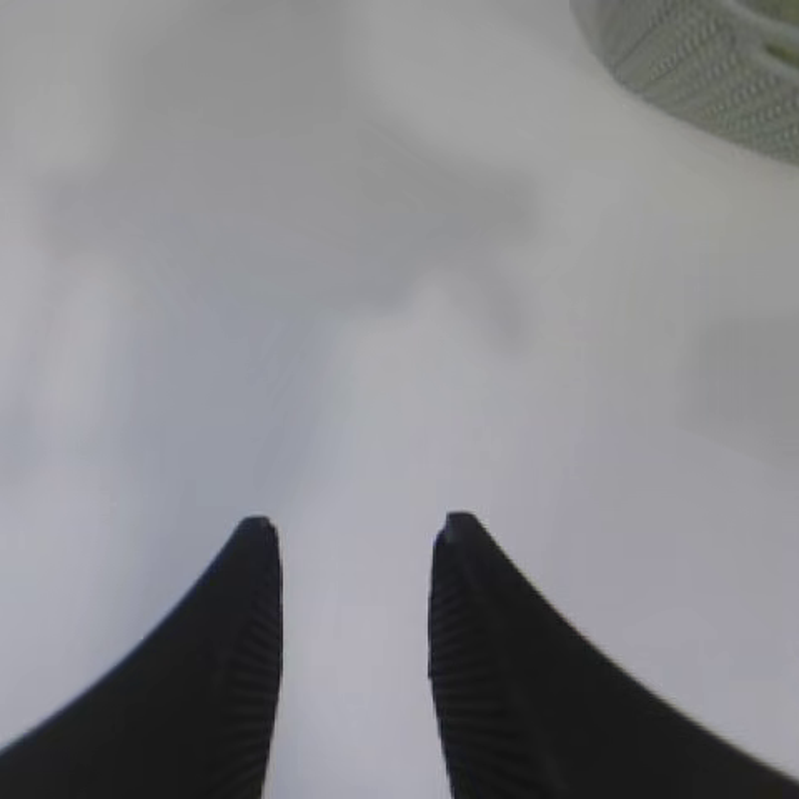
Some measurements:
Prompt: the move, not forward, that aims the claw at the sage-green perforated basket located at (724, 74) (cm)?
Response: Shift 10.5 centimetres right and 5.3 centimetres up.

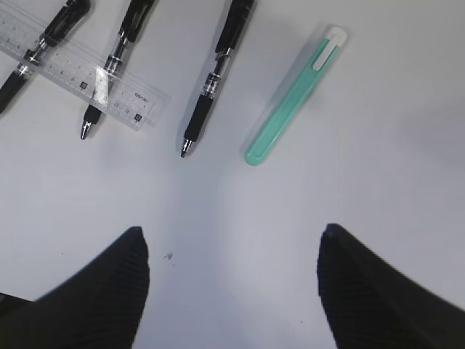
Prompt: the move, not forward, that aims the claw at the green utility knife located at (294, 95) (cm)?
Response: Shift 5.5 centimetres right and 0.2 centimetres up.

